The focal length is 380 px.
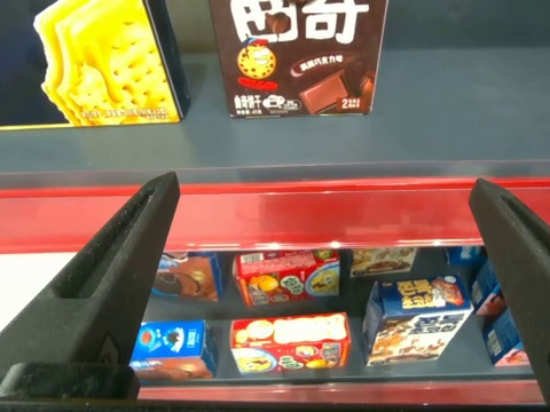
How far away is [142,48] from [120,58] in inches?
0.59

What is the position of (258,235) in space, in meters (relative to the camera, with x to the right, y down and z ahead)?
(-0.009, 0.016, 0.207)

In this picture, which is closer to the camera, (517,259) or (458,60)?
(517,259)

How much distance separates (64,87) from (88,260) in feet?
0.587

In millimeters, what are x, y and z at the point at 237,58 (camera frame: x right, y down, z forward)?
(-20, -81, 208)

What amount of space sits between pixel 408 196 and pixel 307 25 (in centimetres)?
10.5

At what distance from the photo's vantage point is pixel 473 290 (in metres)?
0.577

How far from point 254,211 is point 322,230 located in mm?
39

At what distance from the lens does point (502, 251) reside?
10.2 centimetres

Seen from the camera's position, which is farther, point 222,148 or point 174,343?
point 174,343

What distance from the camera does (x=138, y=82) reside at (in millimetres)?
220

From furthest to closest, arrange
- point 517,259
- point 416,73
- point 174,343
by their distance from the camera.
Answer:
point 174,343 → point 416,73 → point 517,259

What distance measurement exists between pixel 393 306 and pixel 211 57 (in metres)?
0.348

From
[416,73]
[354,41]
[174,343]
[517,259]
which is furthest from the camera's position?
[174,343]

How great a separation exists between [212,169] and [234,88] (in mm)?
51

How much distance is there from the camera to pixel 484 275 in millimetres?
560

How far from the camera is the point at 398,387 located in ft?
1.716

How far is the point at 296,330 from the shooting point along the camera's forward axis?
48.8 cm

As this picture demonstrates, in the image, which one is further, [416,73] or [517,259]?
[416,73]

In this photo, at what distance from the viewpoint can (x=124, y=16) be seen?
193 mm

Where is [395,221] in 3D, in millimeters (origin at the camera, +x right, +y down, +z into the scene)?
(67, 9, 204)

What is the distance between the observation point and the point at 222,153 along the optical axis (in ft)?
0.719

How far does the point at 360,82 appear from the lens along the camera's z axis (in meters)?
0.214
